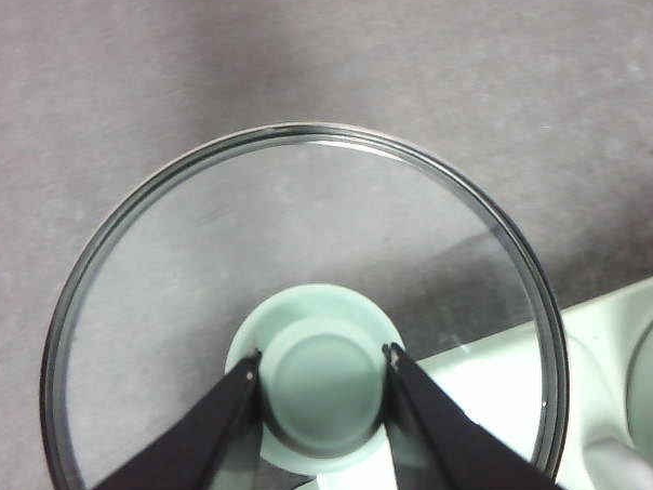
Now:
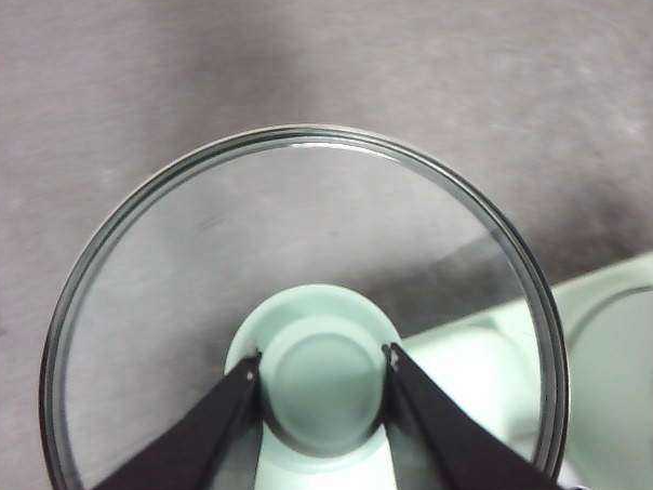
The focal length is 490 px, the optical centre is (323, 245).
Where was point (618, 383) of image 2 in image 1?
out of view
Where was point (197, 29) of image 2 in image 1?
[243, 41]
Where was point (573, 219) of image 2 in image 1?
[630, 219]
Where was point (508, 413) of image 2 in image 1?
[585, 421]
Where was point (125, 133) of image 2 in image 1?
[177, 146]
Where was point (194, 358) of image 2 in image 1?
hidden
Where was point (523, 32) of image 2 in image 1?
[570, 32]
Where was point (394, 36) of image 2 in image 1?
[438, 40]
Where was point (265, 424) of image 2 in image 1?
moved
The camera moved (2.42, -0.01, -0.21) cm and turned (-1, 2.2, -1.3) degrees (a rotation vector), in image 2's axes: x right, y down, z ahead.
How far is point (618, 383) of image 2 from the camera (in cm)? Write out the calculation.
In image 1: out of view, so can't triangulate
Depth ≈ 24.8 cm
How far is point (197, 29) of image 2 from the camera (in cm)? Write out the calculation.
In image 1: (243, 41)
Lens distortion: small
With the camera's turn undone = (243, 41) rotated by (1, -2.2, 1.3) degrees = (228, 27)
Parallax in x = 228 − 197 = 31 px
Pixels from centre = 228 − 323 = -95 px
Depth = (focal length × move right − pixels from centre × move ahead) ÷ parallax = (490 × 2.42 − (-95) × (-0.21)) ÷ 31 = (1185.8 − 19.95) ÷ 31 = 1165.85 ÷ 31 = 37.6 cm
